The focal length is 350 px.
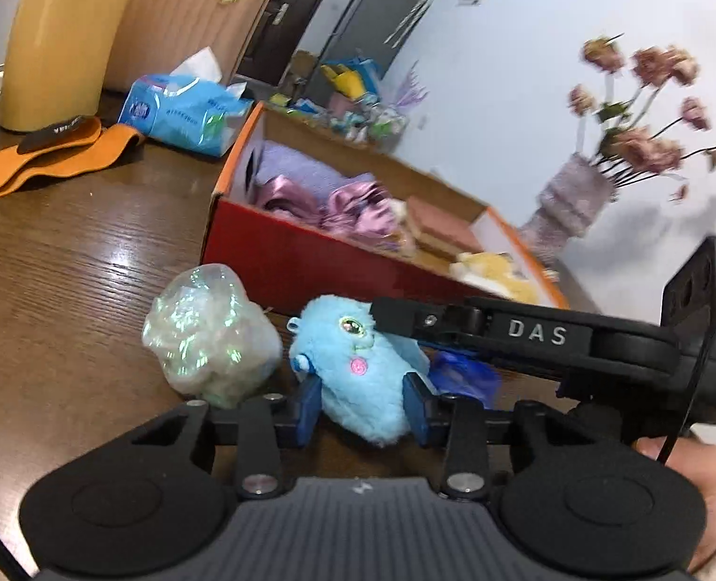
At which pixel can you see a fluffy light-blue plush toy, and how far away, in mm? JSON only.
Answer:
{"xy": [361, 371], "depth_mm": 149}

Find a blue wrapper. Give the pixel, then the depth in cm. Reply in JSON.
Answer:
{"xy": [465, 371], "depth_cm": 23.0}

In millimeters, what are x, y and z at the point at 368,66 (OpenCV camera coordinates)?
(69, -1657, 2231)

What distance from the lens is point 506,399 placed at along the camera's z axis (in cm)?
27.8

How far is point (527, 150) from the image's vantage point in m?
1.07

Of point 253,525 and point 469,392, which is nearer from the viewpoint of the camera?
point 253,525

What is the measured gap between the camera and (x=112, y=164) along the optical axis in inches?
9.91

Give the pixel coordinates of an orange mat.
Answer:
(58, 154)

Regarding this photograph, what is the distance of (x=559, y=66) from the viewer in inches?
37.51

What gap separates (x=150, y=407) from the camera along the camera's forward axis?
142 millimetres

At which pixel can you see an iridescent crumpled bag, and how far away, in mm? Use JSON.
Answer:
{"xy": [210, 334], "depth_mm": 134}

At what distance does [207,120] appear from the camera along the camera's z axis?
30.9 centimetres

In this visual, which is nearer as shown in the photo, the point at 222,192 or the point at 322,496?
the point at 322,496

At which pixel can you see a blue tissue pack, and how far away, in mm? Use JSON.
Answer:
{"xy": [186, 112], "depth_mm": 297}

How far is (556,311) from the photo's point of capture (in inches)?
4.26

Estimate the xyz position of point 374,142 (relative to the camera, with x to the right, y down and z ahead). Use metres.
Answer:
(0.095, -0.910, 2.034)

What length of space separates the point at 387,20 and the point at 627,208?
2599 millimetres

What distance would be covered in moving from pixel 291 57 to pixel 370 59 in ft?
6.88

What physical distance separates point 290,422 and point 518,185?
47.85 inches

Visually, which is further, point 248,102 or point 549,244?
point 549,244

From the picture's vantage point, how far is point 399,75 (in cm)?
228.7

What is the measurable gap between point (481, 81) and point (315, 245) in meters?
1.65
